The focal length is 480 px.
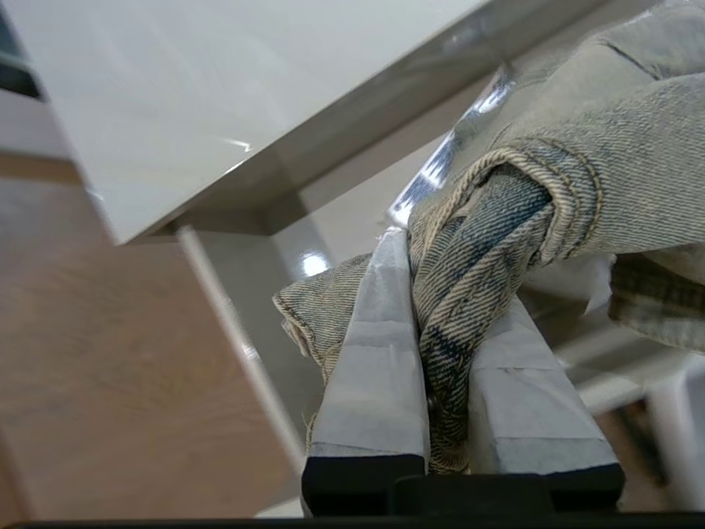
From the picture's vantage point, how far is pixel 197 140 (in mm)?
416

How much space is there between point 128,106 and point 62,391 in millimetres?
1149

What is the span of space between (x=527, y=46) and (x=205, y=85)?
0.316 m

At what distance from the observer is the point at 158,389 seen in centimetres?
120.6

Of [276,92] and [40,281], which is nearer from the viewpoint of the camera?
[276,92]

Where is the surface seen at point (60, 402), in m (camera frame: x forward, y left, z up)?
(1.319, 0.776, -0.369)

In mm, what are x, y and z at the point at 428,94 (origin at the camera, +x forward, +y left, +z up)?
(472, -76, 168)

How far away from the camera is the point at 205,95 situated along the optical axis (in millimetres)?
412

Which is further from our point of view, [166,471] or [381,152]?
[166,471]

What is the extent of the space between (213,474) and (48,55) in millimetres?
998

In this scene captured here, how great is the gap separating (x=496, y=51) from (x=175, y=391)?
106.5 cm

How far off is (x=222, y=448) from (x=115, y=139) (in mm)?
902

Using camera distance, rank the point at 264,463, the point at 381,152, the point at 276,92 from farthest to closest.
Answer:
the point at 264,463 > the point at 381,152 > the point at 276,92

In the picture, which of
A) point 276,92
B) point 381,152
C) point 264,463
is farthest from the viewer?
point 264,463

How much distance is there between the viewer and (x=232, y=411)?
3.722ft

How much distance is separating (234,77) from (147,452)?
3.693 ft

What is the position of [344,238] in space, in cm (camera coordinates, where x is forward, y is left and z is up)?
(59.7, 0.8, 3.2)

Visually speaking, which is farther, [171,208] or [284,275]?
[284,275]

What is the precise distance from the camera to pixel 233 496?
3.792ft

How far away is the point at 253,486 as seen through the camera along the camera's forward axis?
1.131 meters

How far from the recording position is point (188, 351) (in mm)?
1166

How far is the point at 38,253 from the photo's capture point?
4.306 feet

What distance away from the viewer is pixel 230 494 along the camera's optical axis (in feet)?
3.803
